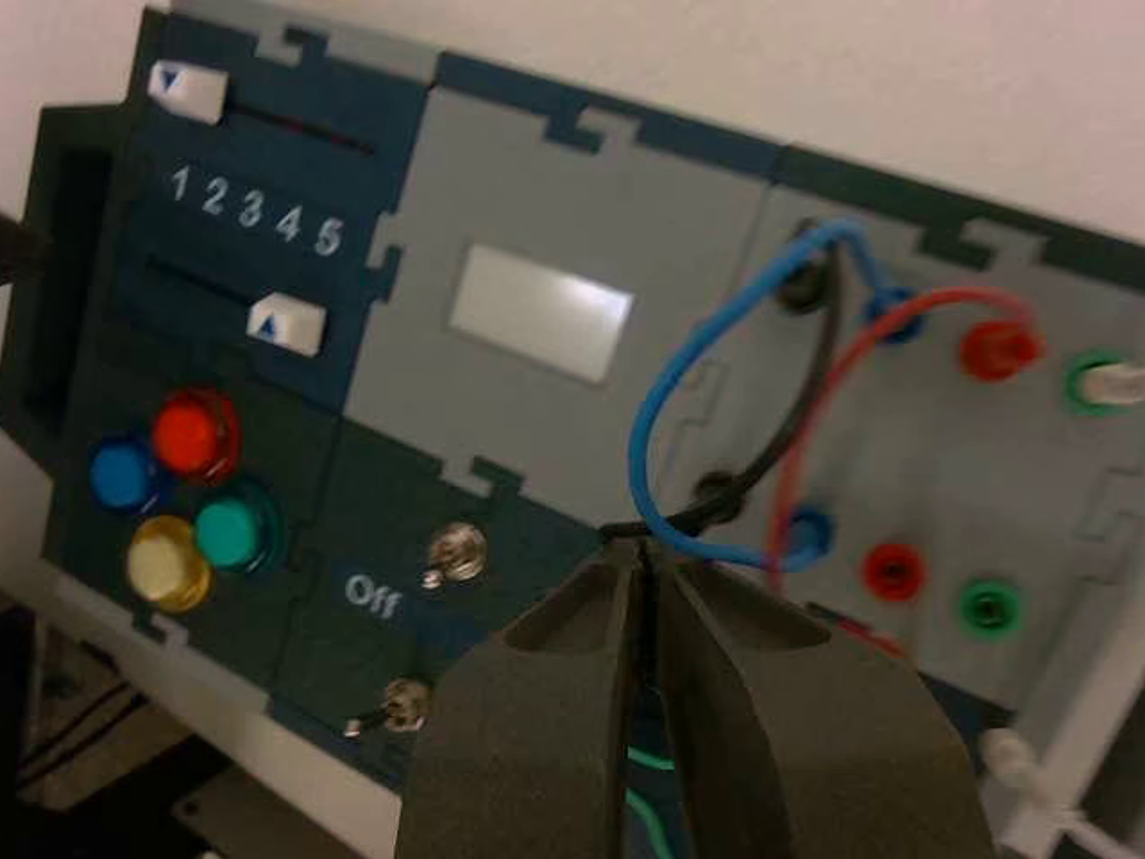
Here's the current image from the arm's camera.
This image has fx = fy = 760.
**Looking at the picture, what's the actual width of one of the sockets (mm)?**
~15 mm.

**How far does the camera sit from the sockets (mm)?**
~186 mm.

